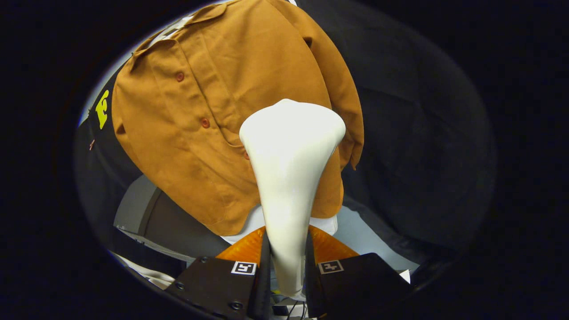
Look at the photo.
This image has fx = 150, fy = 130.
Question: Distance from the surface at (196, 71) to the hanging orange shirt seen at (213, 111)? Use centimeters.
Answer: Estimated: 7.8 centimeters.

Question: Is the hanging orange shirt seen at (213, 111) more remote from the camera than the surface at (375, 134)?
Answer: no

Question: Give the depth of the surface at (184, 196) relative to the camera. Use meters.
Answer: I'd say 0.237 meters.

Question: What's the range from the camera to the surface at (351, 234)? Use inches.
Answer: Maybe 37.3 inches.

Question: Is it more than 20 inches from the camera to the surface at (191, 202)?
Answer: no

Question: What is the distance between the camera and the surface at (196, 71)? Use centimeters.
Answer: Depth: 12.4 centimeters.

